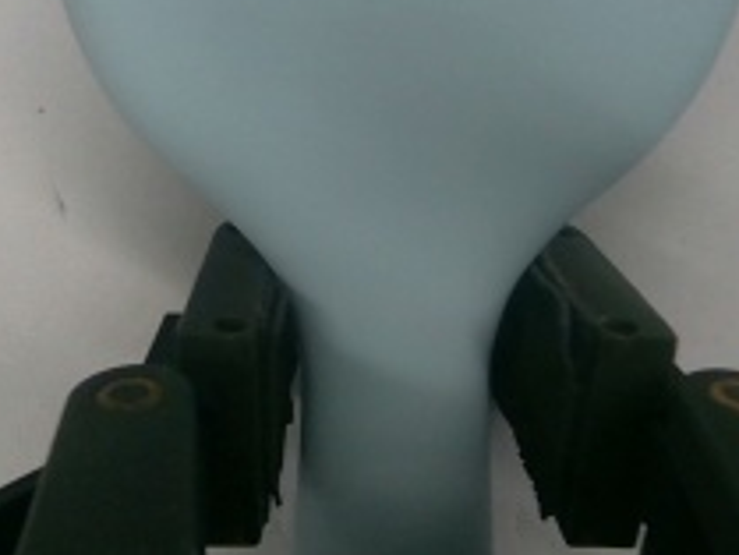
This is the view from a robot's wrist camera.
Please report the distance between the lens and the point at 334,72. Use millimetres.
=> 70 mm
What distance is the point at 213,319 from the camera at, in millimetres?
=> 72 mm
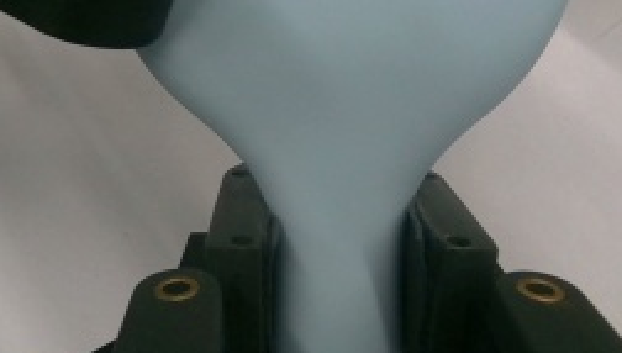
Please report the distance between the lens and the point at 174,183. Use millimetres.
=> 190 mm
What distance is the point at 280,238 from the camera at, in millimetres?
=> 89 mm
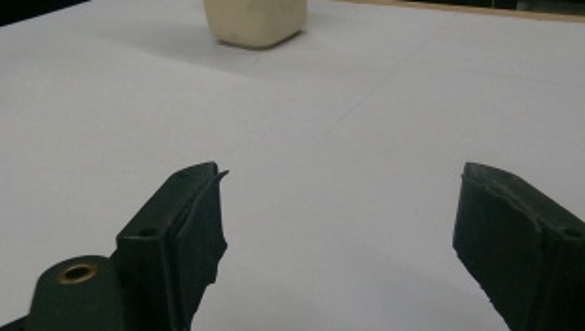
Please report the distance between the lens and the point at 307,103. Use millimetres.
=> 293 mm
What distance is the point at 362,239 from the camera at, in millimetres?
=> 180 mm
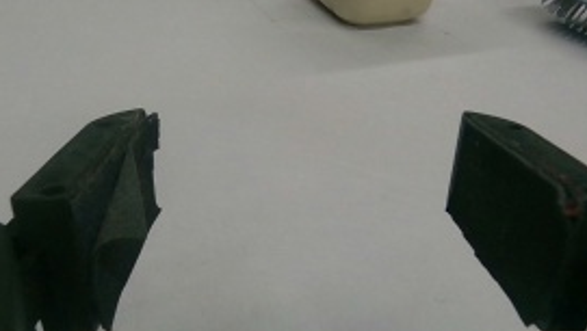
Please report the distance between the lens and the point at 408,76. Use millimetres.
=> 299 mm
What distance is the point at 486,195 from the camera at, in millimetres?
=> 98 mm
